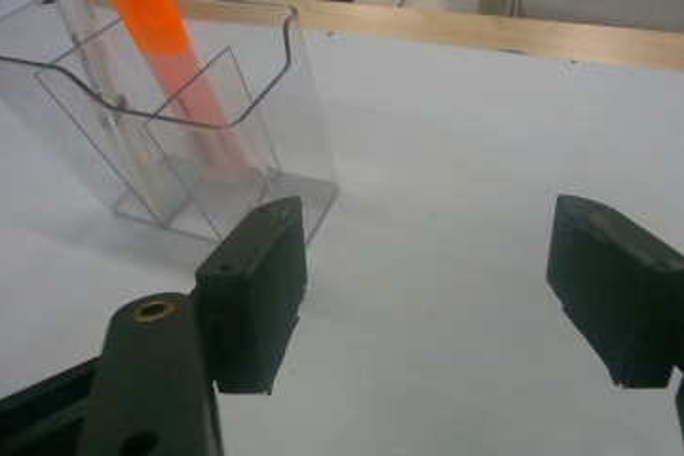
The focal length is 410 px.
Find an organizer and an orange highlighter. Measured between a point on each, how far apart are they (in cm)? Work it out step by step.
Organizer: at (187, 135), depth ≈ 15.3 cm
Orange highlighter: at (175, 57), depth ≈ 18.4 cm
Difference across the image ≈ 4.7 cm
Depth difference = 18.4 − 15.3 = 3.1 cm
Total distance = √(difference across the image² + depth difference²) = √(4.7² + 3.1²) = 5.6 cm
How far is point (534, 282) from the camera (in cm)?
19.8
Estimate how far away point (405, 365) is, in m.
0.177
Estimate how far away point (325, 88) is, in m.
0.307
